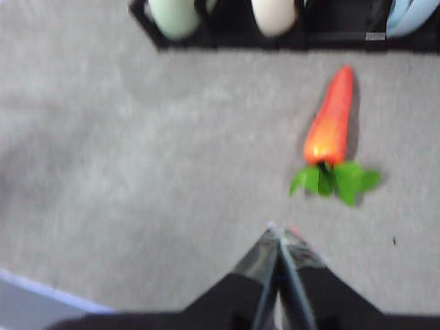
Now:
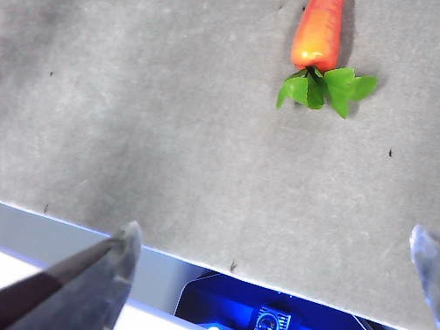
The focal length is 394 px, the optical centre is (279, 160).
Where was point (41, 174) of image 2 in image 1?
[55, 253]
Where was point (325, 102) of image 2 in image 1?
[334, 192]
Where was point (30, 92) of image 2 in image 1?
[59, 177]
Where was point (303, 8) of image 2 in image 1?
[314, 116]
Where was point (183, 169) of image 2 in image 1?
[195, 252]
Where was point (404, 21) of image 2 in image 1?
[402, 129]
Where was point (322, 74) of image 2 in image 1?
[332, 168]
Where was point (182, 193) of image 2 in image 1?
[192, 275]
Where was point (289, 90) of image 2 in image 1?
[302, 179]
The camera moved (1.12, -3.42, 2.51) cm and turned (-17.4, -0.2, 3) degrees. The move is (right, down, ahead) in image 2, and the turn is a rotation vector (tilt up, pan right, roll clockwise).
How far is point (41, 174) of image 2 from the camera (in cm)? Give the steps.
Match in image 1: (55, 253)
Lens distortion: small
Corrected for the turn = (55, 253) rotated by (17.4, 0.2, -3) degrees = (65, 143)
Disparity in y = 143 − 174 = -31 px
Pixels from centre = 143 − 160 = -17 px
Depth = (focal length × move down − pixels from centre × move ahead) ÷ disparity = (394 × (-3.42) − (-17) × 2.51) ÷ (-31) = (-1347.48 − (-42.67)) ÷ (-31) = -1304.81 ÷ (-31) = 42.1 cm
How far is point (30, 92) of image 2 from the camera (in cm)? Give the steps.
Match in image 1: (59, 177)
Lens distortion: small
Corrected for the turn = (59, 177) rotated by (17.4, 0.2, -3) degrees = (52, 67)
Disparity in y = 67 − 92 = -25 px
Pixels from centre = 67 − 160 = -93 px
Depth = (focal length × move down − pixels from centre × move ahead) ÷ disparity = (394 × (-3.42) − (-93) × 2.51) ÷ (-25) = (-1347.48 − (-233.43)) ÷ (-25) = -1114.05 ÷ (-25) = 44.6 cm
